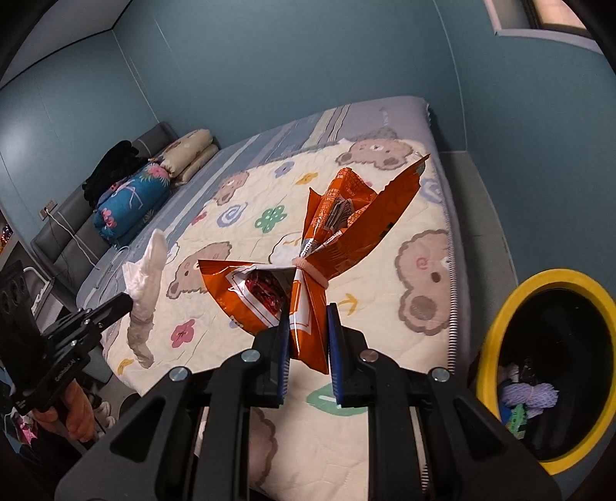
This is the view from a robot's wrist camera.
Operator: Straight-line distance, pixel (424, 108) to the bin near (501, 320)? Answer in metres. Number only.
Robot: 1.329
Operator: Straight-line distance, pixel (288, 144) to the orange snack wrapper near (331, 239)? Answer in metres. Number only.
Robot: 1.223
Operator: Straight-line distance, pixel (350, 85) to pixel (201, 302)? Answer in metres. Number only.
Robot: 1.576
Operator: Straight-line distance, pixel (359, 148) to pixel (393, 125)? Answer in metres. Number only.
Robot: 0.338
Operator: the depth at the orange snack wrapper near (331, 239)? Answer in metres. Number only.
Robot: 0.114
